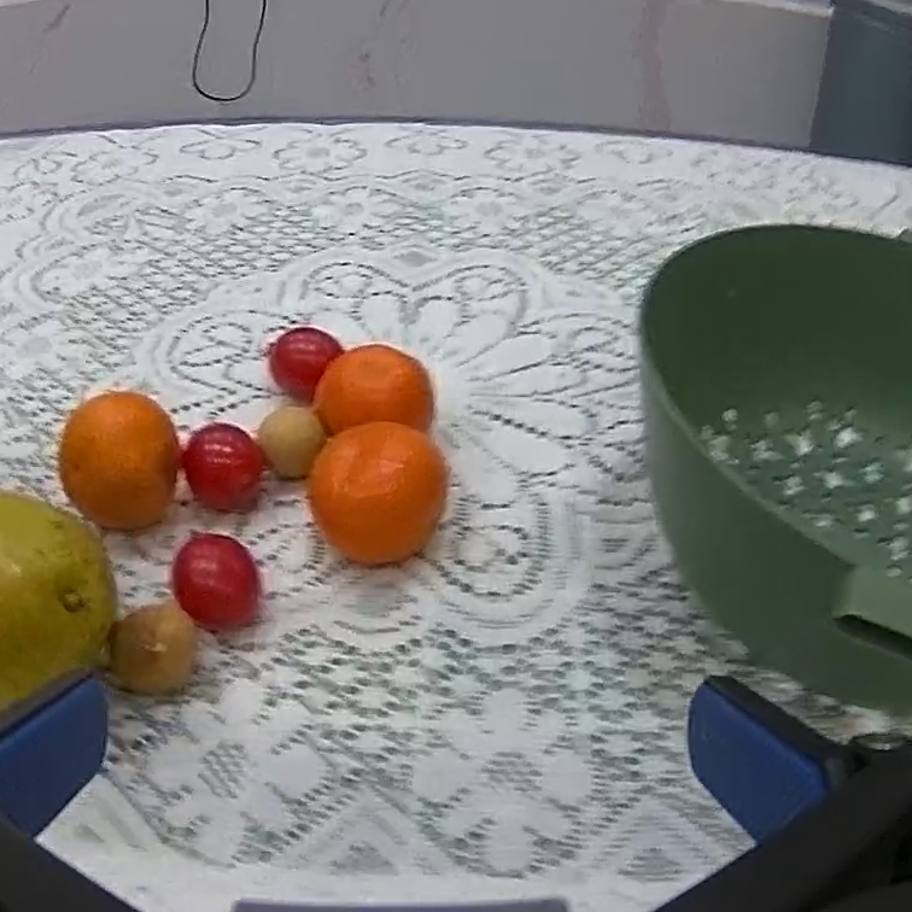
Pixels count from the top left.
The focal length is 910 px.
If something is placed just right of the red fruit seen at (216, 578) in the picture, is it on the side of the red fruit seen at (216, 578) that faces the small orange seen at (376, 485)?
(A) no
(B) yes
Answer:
(B) yes
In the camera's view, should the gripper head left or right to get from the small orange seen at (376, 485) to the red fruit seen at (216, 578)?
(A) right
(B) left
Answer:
(B) left
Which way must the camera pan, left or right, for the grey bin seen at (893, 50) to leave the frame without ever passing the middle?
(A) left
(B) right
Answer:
(A) left
